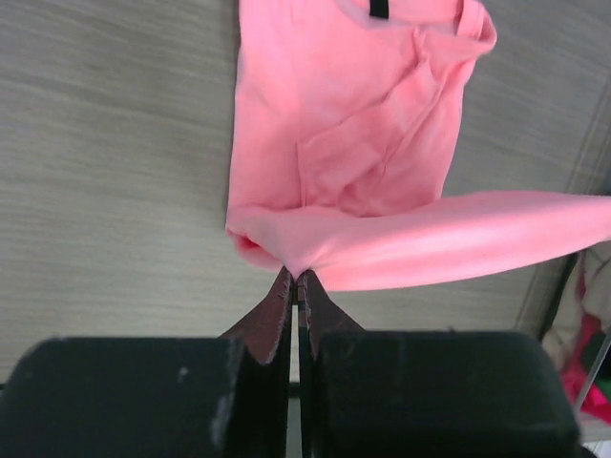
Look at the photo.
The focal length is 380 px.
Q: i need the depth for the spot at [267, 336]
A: Maybe 0.081 m.
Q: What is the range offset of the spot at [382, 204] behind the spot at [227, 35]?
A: Something like 0.073 m.
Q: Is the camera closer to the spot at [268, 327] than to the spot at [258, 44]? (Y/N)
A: Y
